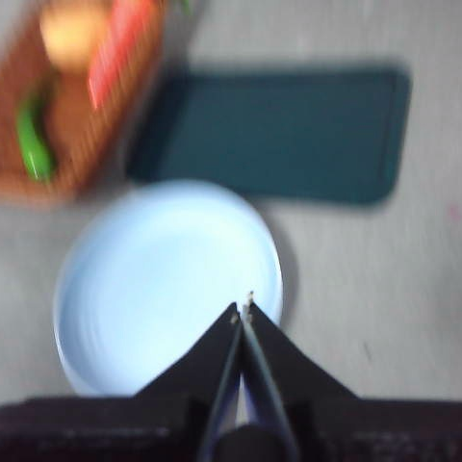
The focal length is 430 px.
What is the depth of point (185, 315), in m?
0.373
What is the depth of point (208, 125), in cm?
44.8
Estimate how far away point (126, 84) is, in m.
0.418
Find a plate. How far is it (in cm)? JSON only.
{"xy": [182, 249], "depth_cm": 40.0}
